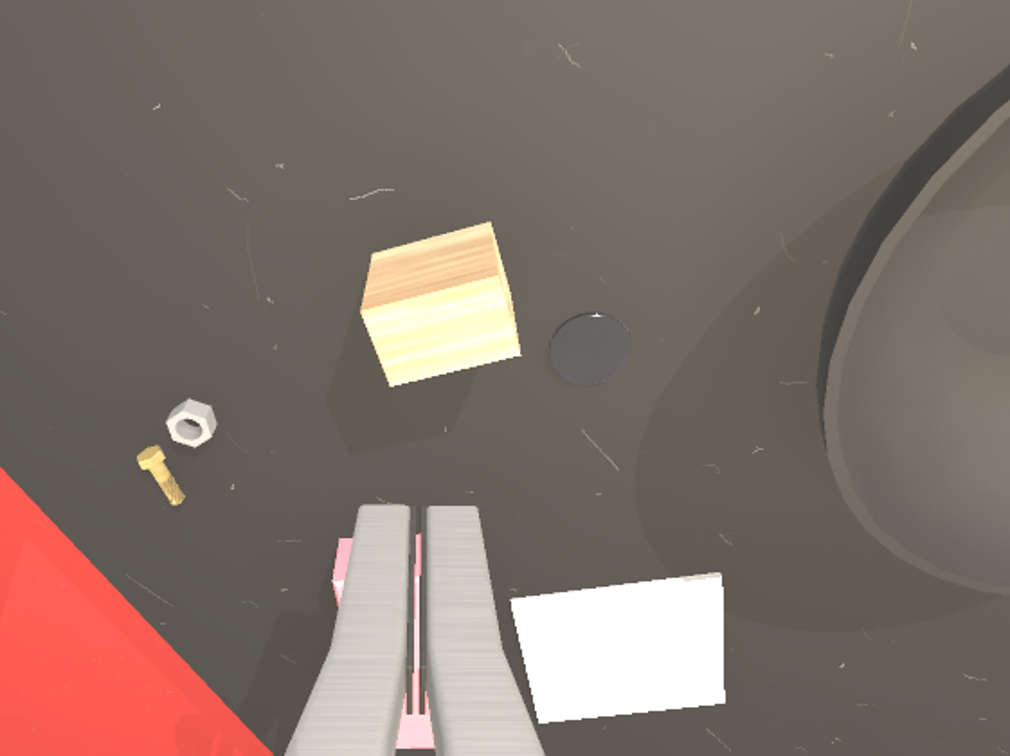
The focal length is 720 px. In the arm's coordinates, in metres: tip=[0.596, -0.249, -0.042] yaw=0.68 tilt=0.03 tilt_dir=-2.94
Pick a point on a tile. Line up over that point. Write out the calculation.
Tile: pixel (623, 647)
Where the gripper would land: (425, 365)
Gap right in the picture ≈ 0.081 m
Gap up in the picture ≈ -0.153 m
Picture right, in the arm's axes = (cos(yaw), sin(yaw)) = (cos(0.68), sin(0.68)) = (0.778, 0.629)
Picture up, in the arm's axes = (-sin(yaw), cos(yaw)) = (-0.629, 0.778)
Move = gap right · picture right + gap up · picture up = 0.081 · (0.778, 0.629) + (-0.153) · (-0.629, 0.778) = (0.159, -0.068) m
Goal = tip + move = (0.596, -0.249) + (0.159, -0.068) = (0.755, -0.317) m
Distance to move = √(0.159² + (-0.068)²) = 0.173 m
Lined up to begin with (within 0.02 m)? 0.173 ≥ 0.02, so no
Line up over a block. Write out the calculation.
Block: pixel (440, 305)
Where the gripper would land: (425, 365)
Gap right in the picture ≈ 0.003 m
Gap up in the picture ≈ 0.017 m
Picture right, in the arm's axes = (cos(yaw), sin(yaw)) = (cos(0.68), sin(0.68)) = (0.778, 0.629)
Picture up, in the arm's axes = (-sin(yaw), cos(yaw)) = (-0.629, 0.778)
Move = gap right · picture right + gap up · picture up = 0.003 · (0.778, 0.629) + 0.017 · (-0.629, 0.778) = (-0.008, 0.015) m
Goal = tip + move = (0.596, -0.249) + (-0.008, 0.015) = (0.588, -0.234) m
Distance to move = √((-0.008)² + 0.015²) = 0.017 m
Lined up to begin with (within 0.02 m)? 0.017 < 0.02, so yes
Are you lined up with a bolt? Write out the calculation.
Bolt: pixel (161, 472)
Where the gripper would land: (425, 365)
Gap right in the picture ≈ -0.088 m
Gap up in the picture ≈ -0.064 m
Picture right, in the arm's axes = (cos(yaw), sin(yaw)) = (cos(0.68), sin(0.68)) = (0.778, 0.629)
Picture up, in the arm's axes = (-sin(yaw), cos(yaw)) = (-0.629, 0.778)
Move = gap right · picture right + gap up · picture up = -0.088 · (0.778, 0.629) + (-0.064) · (-0.629, 0.778) = (-0.028, -0.105) m
Goal = tip + move = (0.596, -0.249) + (-0.028, -0.105) = (0.568, -0.354) m
Distance to move = √((-0.028)² + (-0.105)²) = 0.109 m
Lined up (within 0.02 m)? 0.109 ≥ 0.02, so no
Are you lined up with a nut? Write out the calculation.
Nut: pixel (188, 431)
Where the gripper would land: (425, 365)
Gap right in the picture ≈ -0.077 m
Gap up in the picture ≈ -0.049 m
Picture right, in the arm's axes = (cos(yaw), sin(yaw)) = (cos(0.68), sin(0.68)) = (0.778, 0.629)
Picture up, in the arm's axes = (-sin(yaw), cos(yaw)) = (-0.629, 0.778)
Move = gap right · picture right + gap up · picture up = -0.077 · (0.778, 0.629) + (-0.049) · (-0.629, 0.778) = (-0.029, -0.087) m
Goal = tip + move = (0.596, -0.249) + (-0.029, -0.087) = (0.567, -0.336) m
Distance to move = √((-0.029)² + (-0.087)²) = 0.092 m
Lined up (within 0.02 m)? 0.092 ≥ 0.02, so no
